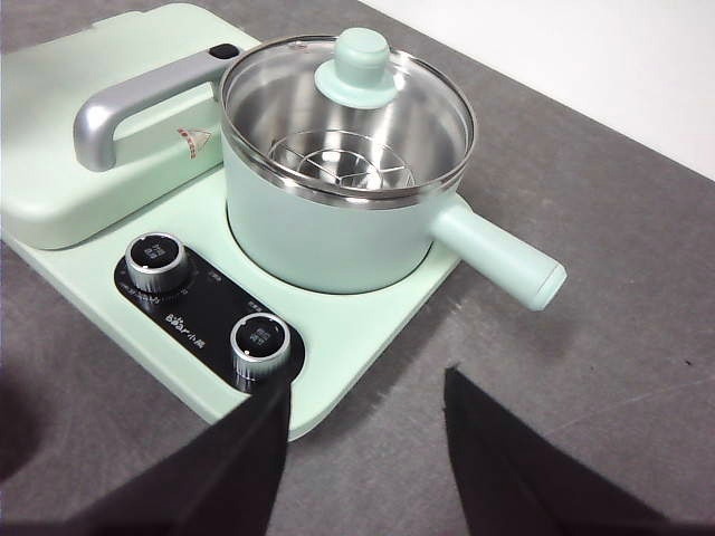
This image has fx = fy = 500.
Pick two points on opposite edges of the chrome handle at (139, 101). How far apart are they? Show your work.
Real size ≈ 11.1 cm
Opposite edges: (76, 152), (204, 50)
Size in pixels = √((204 - 76)² + (152 - 50)²) = 164 px
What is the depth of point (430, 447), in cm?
33.6
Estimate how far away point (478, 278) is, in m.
0.438
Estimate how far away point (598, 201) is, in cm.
53.6
